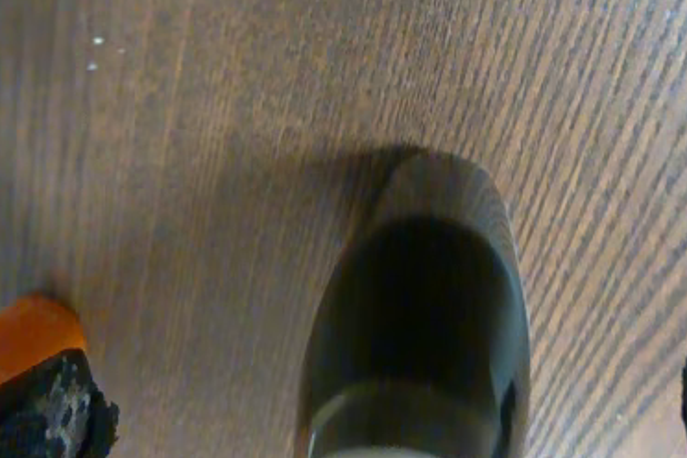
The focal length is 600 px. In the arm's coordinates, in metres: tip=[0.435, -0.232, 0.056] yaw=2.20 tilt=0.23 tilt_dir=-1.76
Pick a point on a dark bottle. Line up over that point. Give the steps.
Dark bottle: at (418, 357)
Going straight down, the gripper lands at: (404, 241)
Offset right in the image: about 0.009 m
Offset up in the image: about 0.016 m, after correcting for the viewing angle (in raw pixels, the point is below the landing spot)
Image right, in the arm's axes = (cos(yaw), sin(yaw)) = (cos(2.20), sin(2.20)) = (-0.589, 0.808)
Image up, in the arm's axes = (-sin(yaw), cos(yaw)) = (-0.808, -0.589)
Move = offset right * image right + offset up * image up = 0.009 * (-0.589, 0.808) + 0.016 * (-0.808, -0.589) = (-0.018, -0.002) m
Goal = tip + move = (0.435, -0.232) + (-0.018, -0.002) = (0.417, -0.234) m
Length of the move = sqrt((-0.018)^2 + (-0.002)^2) = 0.018 m
Lined up to begin with (within 0.02 m)? 0.018 < 0.02, so yes
